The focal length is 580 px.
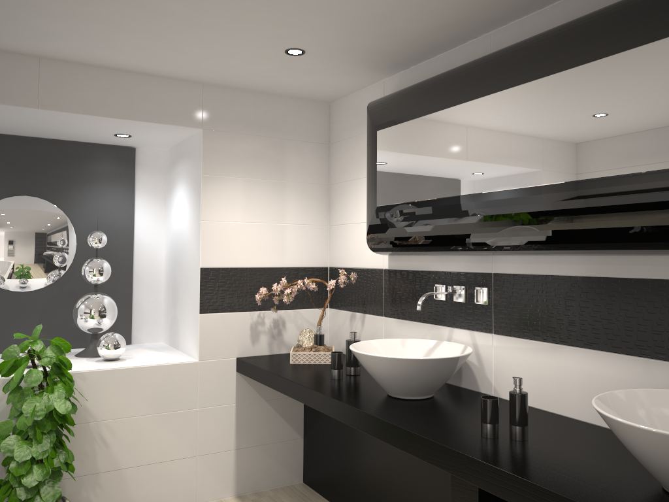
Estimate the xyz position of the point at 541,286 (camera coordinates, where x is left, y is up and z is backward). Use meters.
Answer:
(-0.86, -0.23, -2.41)

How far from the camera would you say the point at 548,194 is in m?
2.09

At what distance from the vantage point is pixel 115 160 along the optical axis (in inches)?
159

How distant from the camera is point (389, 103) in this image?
2.99 metres

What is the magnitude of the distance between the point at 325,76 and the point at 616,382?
222 centimetres

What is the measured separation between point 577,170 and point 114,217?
313cm

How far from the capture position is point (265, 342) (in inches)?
145

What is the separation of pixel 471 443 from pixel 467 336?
870 millimetres

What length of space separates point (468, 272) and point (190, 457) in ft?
6.49

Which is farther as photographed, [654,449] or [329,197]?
[329,197]

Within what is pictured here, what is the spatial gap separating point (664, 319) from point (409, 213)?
1.18 m

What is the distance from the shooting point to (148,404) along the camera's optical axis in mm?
3307

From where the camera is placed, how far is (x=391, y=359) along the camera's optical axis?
94.7 inches

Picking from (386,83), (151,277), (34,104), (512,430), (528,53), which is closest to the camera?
(512,430)

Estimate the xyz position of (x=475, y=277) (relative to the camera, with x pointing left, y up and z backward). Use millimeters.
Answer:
(-670, -215, -2743)

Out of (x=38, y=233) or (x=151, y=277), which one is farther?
(x=151, y=277)

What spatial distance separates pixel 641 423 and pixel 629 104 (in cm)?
98

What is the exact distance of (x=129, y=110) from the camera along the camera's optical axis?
331 centimetres

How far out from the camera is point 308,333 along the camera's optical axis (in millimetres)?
3541

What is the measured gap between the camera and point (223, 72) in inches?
131

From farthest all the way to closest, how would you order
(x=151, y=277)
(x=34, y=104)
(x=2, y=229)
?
(x=151, y=277)
(x=2, y=229)
(x=34, y=104)

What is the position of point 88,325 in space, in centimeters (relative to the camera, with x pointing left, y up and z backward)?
(151, -57, -354)

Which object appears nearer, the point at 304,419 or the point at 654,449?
the point at 654,449
